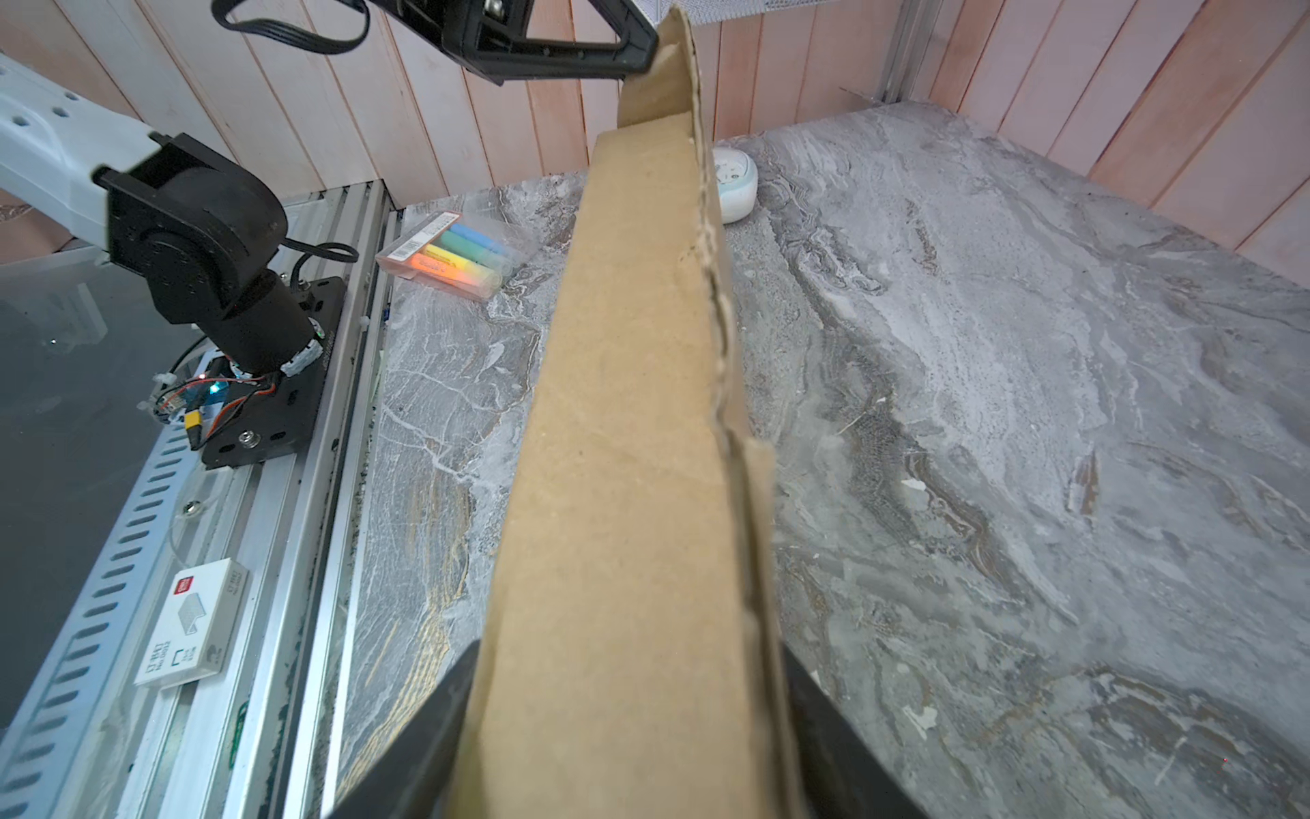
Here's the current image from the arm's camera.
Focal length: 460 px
Question: Any idea how wide the box near <202, 604> is?
Answer: The true width of the box near <202, 604> is 0.039 metres.

Question: Please tell me the depth of the box near <202, 604> as seen from the camera.
Answer: The photo places the box near <202, 604> at a depth of 0.249 metres.

